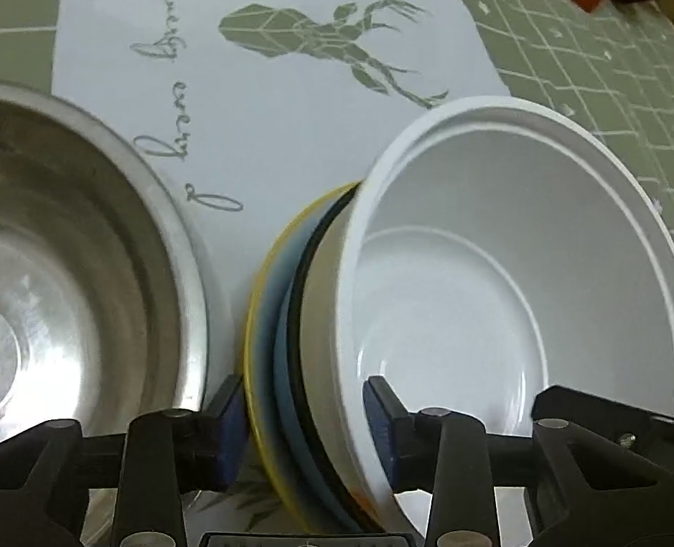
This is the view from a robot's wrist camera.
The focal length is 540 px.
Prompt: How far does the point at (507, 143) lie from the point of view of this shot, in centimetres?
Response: ~15.8 centimeters.

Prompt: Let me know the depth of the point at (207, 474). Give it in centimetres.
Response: ~10.0 centimeters.

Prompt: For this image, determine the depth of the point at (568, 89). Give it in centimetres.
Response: ~41.6 centimeters.

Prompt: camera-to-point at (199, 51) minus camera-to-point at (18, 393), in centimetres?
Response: ~9.6 centimeters.

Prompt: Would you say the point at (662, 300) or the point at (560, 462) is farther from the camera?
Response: The point at (662, 300).

